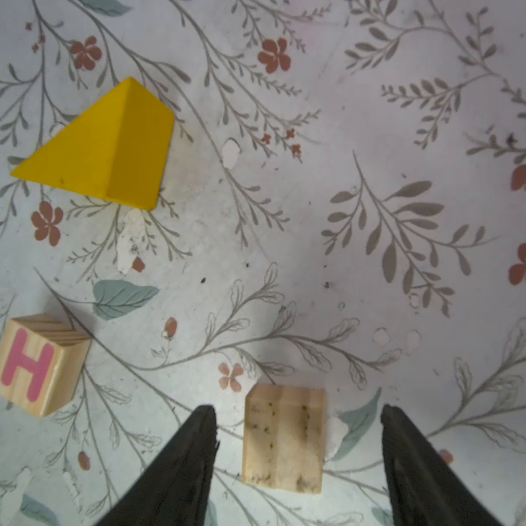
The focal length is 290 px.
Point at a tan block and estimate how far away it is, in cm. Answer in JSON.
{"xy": [284, 437], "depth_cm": 10.7}
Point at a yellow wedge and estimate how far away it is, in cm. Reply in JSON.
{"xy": [99, 146], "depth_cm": 10.2}
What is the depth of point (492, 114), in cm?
11.2
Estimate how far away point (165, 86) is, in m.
0.13
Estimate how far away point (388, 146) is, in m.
0.12
